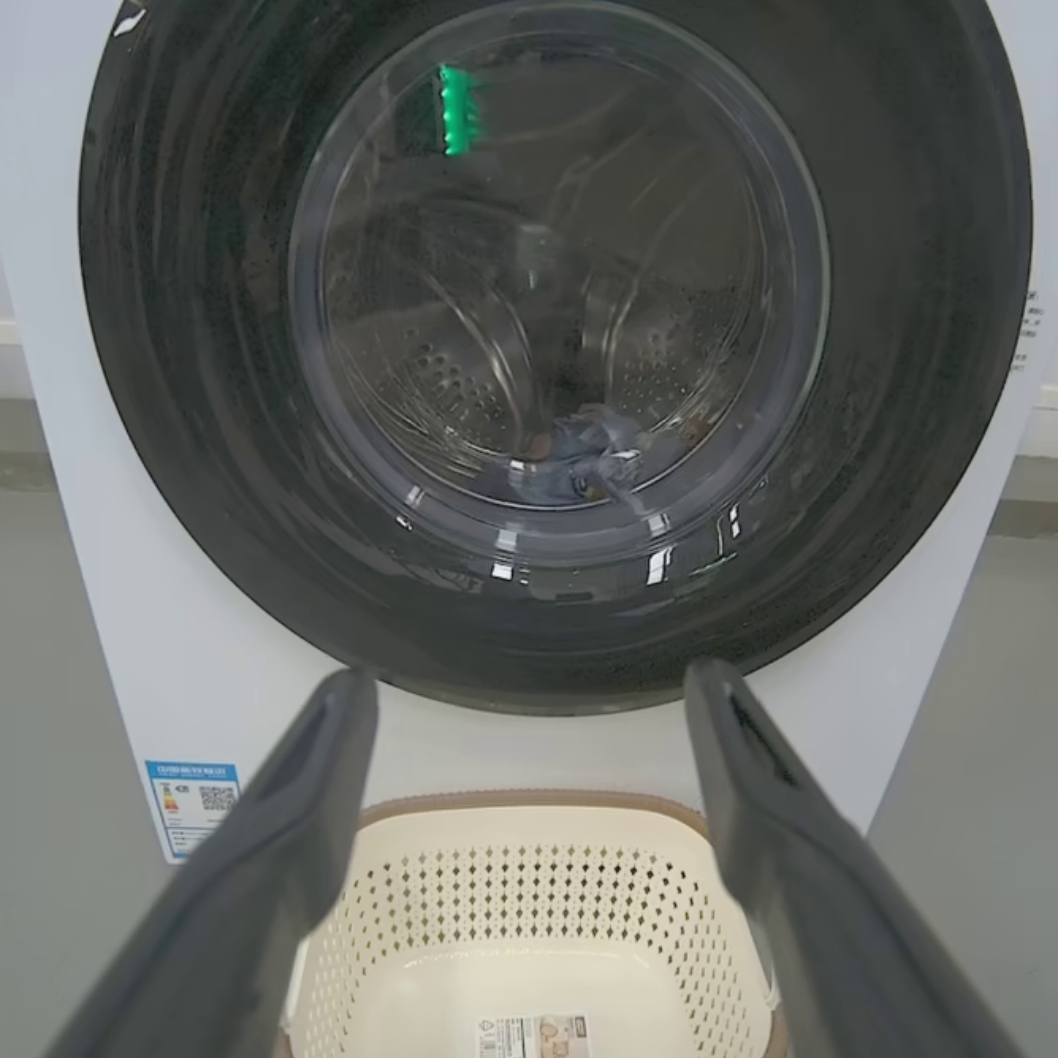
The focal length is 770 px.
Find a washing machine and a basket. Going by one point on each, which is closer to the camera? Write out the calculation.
Washing machine: pixel (545, 292), depth ≈ 43.4 cm
Basket: pixel (531, 992), depth ≈ 54.8 cm
Compare the depths: 43.4 < 54.8
Answer: washing machine
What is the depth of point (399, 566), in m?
0.45
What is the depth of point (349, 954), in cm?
51.6
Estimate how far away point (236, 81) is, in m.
0.32
